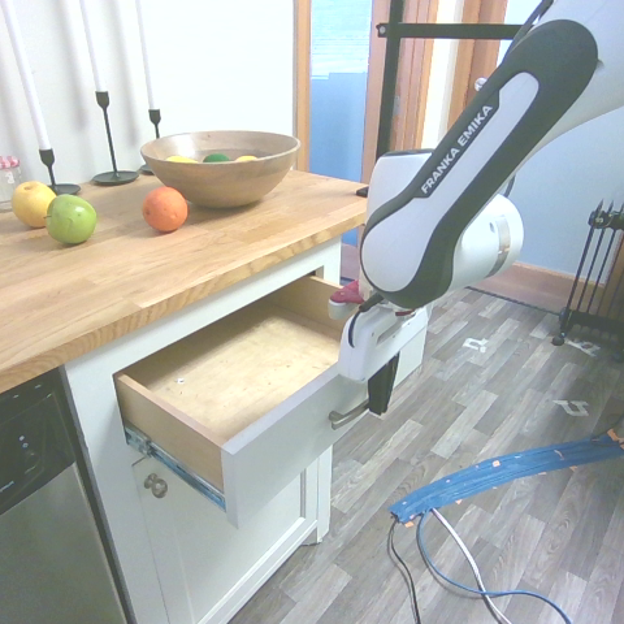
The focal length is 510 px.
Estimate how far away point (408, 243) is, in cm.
44.9
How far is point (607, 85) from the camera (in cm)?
35.7
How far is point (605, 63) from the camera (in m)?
0.349
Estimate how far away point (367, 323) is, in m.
0.578
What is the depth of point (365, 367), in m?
0.595
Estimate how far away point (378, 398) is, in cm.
69.0
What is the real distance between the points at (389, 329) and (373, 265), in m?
0.165
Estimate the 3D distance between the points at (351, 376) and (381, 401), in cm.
11.9
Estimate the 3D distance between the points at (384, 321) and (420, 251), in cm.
16.8
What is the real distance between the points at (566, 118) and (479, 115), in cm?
6.0
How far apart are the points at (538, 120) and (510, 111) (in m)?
0.022
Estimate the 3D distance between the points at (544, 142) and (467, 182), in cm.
6.0
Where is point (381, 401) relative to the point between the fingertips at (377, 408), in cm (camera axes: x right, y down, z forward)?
0.1, -1.5, -2.3
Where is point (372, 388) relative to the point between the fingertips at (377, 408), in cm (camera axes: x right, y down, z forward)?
-1.2, -3.3, -2.4
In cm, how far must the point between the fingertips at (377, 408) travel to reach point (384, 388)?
4.9
